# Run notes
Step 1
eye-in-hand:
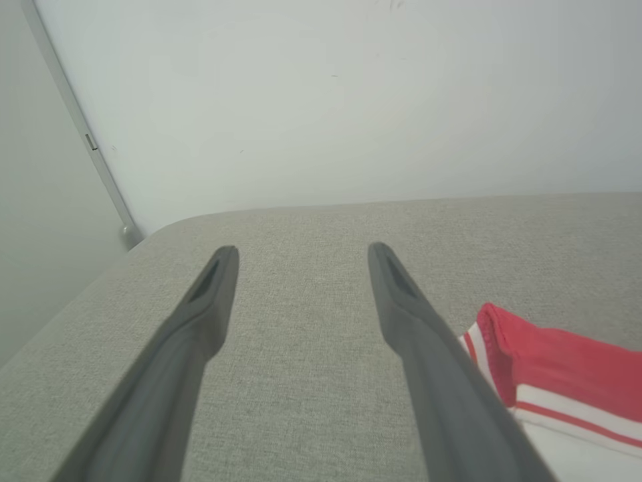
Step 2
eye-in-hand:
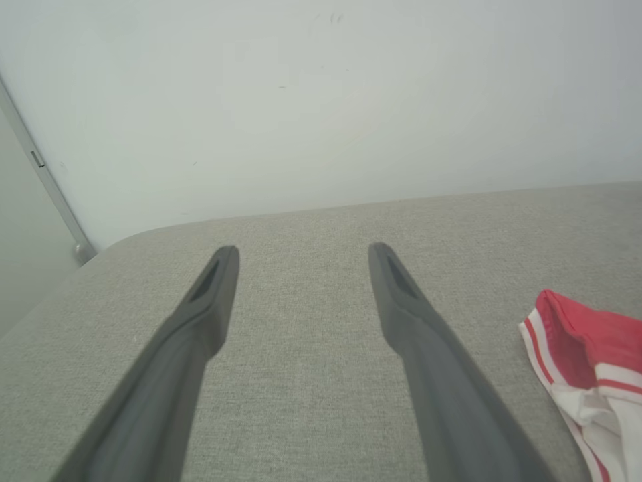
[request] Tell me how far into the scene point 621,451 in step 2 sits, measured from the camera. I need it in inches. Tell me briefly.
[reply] Somewhere near 6.2 inches.
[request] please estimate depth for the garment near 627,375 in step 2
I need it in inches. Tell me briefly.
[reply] 6.5 inches or so.
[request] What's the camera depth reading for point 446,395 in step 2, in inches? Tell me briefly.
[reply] Approximately 2.4 inches.
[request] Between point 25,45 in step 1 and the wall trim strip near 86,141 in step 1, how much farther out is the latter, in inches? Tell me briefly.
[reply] By about 5.4 inches.
